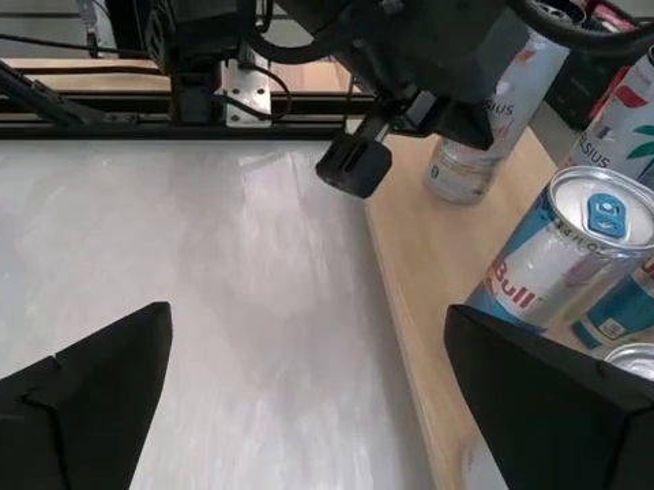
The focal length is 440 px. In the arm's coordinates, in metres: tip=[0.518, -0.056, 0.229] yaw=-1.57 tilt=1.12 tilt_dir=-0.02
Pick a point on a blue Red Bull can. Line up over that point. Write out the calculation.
Blue Red Bull can: pixel (647, 312)
Spot straight below the gripper: below the picture
Offset right in the picture ≈ 0.217 m
Offset up in the picture ≈ 0.088 m
Picture right, in the arm's axes = (cos(yaw), sin(yaw)) = (cos(-1.57), sin(-1.57)) = (0.001, -1.000)
Picture up, in the arm's axes = (-sin(yaw), cos(yaw)) = (1.000, 0.001)
Move = offset right × picture right + offset up × picture up = 0.217 × (0.001, -1.000) + 0.088 × (1.000, 0.001) = (0.088, -0.217) m
Goal = tip + move = (0.518, -0.056) + (0.088, -0.217) = (0.606, -0.273) m
Length of the move = √(0.088² + (-0.217)²) = 0.234 m
Lined up already (within 0.02 m)? 0.234 ≥ 0.02, so no
